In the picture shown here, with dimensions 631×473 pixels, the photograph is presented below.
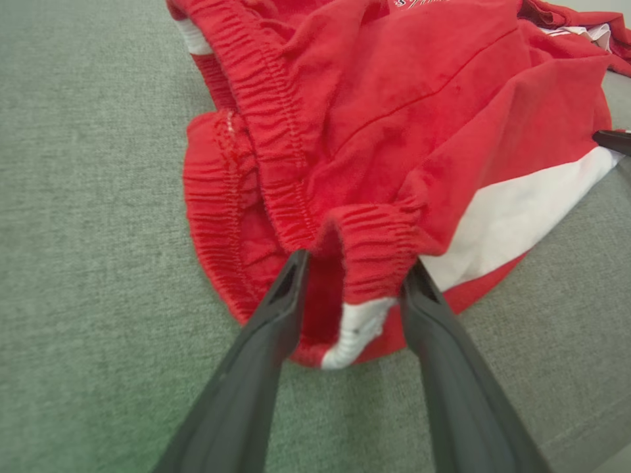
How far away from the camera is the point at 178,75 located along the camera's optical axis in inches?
6.61

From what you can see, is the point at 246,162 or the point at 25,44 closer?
the point at 246,162

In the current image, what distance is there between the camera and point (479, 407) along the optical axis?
5.6 centimetres

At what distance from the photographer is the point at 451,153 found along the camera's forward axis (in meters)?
0.124

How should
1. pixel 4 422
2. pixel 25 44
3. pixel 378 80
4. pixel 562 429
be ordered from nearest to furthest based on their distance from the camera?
1. pixel 4 422
2. pixel 562 429
3. pixel 378 80
4. pixel 25 44

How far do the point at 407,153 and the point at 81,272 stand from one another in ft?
0.426

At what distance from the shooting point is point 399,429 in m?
0.095

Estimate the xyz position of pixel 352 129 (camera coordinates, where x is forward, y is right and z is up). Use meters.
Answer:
(0.131, 0.015, 0.044)

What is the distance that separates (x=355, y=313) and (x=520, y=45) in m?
0.192

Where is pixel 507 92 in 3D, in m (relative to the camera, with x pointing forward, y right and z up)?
(0.148, 0.094, 0.071)

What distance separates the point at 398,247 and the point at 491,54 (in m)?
0.147

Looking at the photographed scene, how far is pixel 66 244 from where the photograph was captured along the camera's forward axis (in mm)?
106

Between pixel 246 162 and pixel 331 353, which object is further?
pixel 246 162

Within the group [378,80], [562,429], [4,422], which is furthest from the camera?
[378,80]

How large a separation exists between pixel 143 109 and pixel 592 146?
10.74 inches

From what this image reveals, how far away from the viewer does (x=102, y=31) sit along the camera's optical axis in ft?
0.609

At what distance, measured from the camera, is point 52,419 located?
0.262ft

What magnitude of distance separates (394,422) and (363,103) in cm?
12.2

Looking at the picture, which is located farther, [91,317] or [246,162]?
[246,162]

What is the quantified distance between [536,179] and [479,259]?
3.06 inches

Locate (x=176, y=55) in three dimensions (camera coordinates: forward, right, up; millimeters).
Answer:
(179, -75, 98)

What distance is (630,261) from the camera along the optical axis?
0.149 meters

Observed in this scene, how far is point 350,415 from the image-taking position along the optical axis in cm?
9.4
